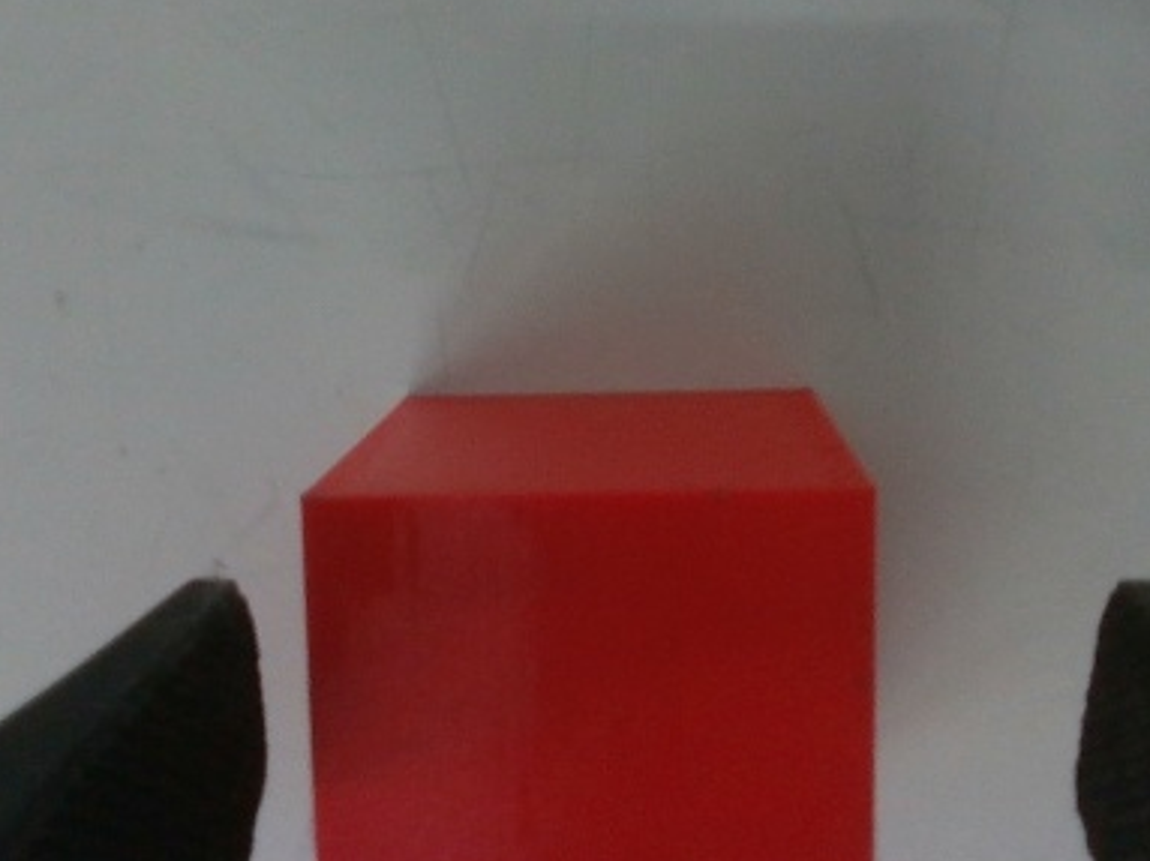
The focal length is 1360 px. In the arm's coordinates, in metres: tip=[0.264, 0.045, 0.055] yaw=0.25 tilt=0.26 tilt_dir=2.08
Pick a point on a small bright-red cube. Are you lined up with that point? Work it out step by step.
Small bright-red cube: pixel (590, 625)
Going straight down, the gripper lands at: (674, 689)
Gap right in the image ≈ -0.008 m
Gap up in the image ≈ 0.006 m
Image right, in the arm's axes = (cos(yaw), sin(yaw)) = (cos(0.25), sin(0.25)) = (0.969, 0.247)
Image up, in the arm's axes = (-sin(yaw), cos(yaw)) = (-0.247, 0.969)
Move = gap right · image right + gap up · image up = -0.008 · (0.969, 0.247) + 0.006 · (-0.247, 0.969) = (-0.009, 0.004) m
New position = tip + move = (0.264, 0.045) + (-0.009, 0.004) = (0.255, 0.049) m
Distance to move = √((-0.009)² + 0.004²) = 0.010 m
Lined up (within 0.02 m)? 0.010 < 0.02, so yes
